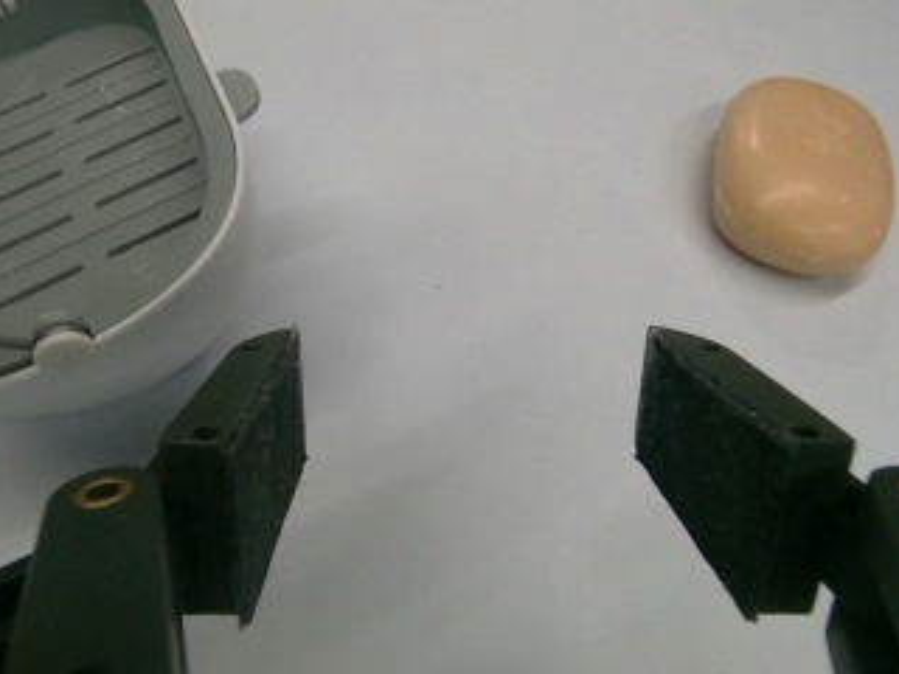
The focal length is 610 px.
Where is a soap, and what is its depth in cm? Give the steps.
Pixel: (802, 172)
Opposite edges: (712, 176), (894, 176)
Apparent size = 894 - 712 = 182 px
Actual size ≈ 5.9 cm
Depth = focal length * actual size / apparent size = 610 * 5.9 / 182 = 19.8 cm
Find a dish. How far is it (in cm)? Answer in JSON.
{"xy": [23, 197], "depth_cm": 14.6}
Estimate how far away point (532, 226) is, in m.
0.200
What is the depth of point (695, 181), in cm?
22.0
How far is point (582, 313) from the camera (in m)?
0.182
